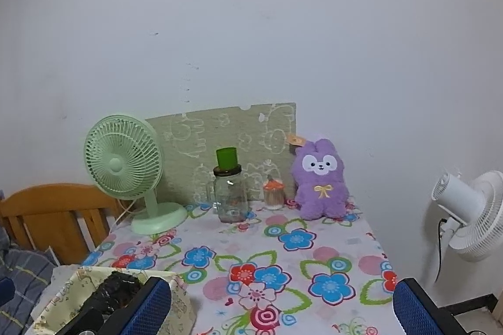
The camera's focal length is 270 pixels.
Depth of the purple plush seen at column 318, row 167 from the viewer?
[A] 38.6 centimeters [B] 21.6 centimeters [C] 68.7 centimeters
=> C
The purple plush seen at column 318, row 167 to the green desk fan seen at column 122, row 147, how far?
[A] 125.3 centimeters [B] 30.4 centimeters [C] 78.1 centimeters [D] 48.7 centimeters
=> D
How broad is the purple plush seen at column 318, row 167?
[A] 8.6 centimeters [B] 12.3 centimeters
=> B
